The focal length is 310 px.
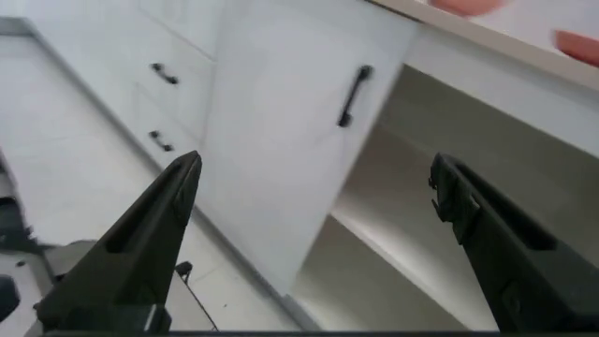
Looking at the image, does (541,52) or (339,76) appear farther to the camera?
(339,76)

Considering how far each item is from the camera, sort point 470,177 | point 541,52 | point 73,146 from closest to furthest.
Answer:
point 470,177
point 541,52
point 73,146

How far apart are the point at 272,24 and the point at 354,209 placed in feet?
1.214

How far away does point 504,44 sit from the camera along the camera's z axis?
1.060 ft

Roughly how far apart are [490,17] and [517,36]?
0.113 feet

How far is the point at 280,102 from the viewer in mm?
599

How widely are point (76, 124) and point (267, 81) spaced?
3.150 feet

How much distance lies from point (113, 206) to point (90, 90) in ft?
2.136

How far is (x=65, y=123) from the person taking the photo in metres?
1.159

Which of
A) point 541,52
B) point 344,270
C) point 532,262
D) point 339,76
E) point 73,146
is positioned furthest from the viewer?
point 73,146

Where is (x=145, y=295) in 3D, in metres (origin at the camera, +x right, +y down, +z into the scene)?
(-0.038, 0.032, 0.076)

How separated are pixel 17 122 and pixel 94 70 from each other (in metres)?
0.330

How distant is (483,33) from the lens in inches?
13.12

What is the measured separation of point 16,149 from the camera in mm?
1024

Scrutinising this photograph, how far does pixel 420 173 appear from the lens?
69.0 cm

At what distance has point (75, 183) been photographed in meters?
0.960

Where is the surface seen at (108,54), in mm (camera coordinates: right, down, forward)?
(-677, -406, 1083)

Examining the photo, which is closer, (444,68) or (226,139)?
(444,68)

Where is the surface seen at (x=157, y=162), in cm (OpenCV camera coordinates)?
(-49.4, -2.0, 107.7)

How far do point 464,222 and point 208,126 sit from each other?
0.786m

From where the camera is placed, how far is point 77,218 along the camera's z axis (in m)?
0.870

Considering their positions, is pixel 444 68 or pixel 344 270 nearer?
pixel 444 68

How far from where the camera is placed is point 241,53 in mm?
641
